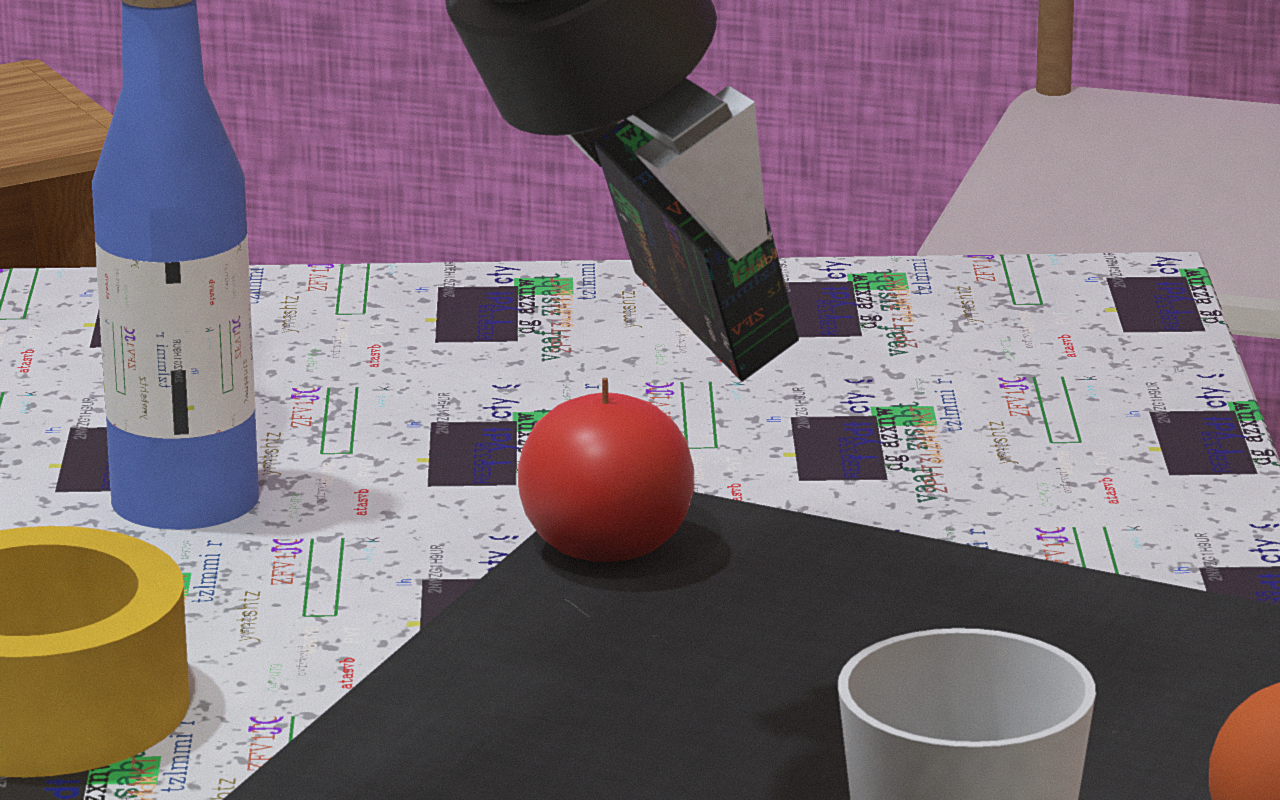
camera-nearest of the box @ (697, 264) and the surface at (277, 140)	the box @ (697, 264)
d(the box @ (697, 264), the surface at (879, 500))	0.31 meters
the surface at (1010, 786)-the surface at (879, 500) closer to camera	the surface at (1010, 786)
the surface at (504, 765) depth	1.57 meters
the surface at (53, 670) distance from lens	1.54 meters
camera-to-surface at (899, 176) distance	3.89 meters
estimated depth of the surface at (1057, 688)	1.40 meters
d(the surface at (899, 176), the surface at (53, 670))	2.41 meters
